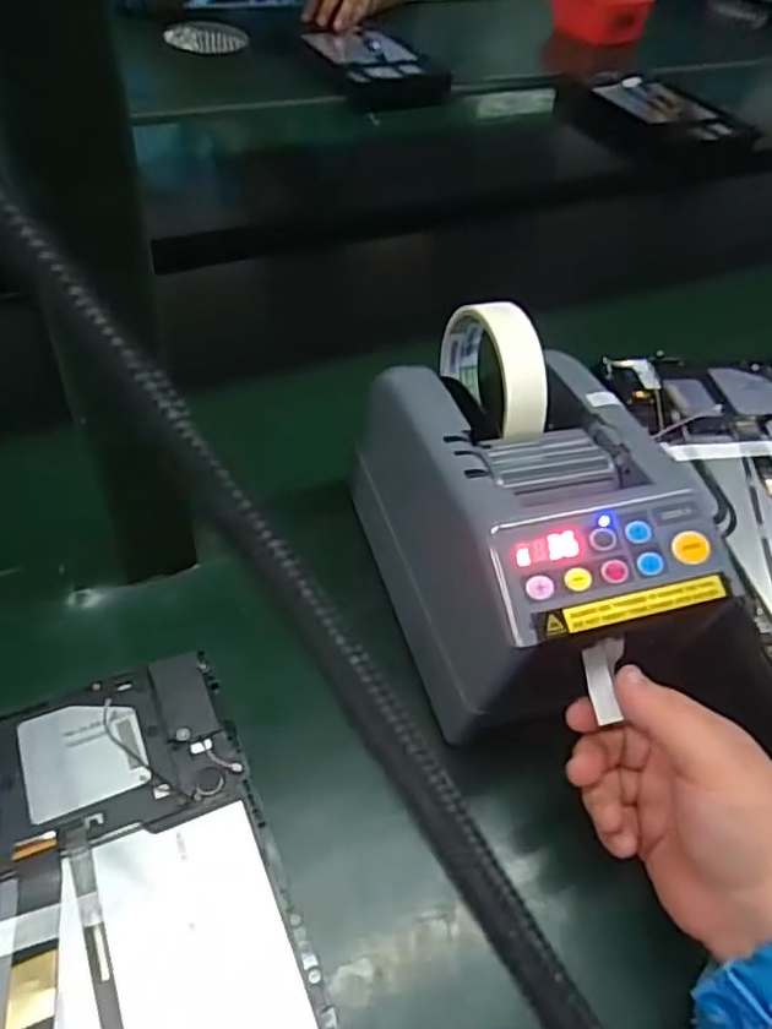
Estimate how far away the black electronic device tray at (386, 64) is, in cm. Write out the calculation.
Endpoints: (301, 34), (450, 91)
Physical span ≈ 22.2 cm
Apparent span = √((450 - 301)² + (91 - 34)²) = 160 px
Focal length ≈ 730 px
Depth = focal length × physical span / apparent span = 730 × 22.2 / 160 = 101.3 cm
